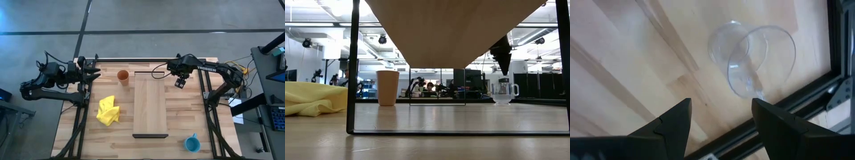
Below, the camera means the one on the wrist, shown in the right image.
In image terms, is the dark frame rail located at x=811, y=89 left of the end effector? No
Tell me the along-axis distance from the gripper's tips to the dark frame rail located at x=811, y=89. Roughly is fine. 16 centimetres
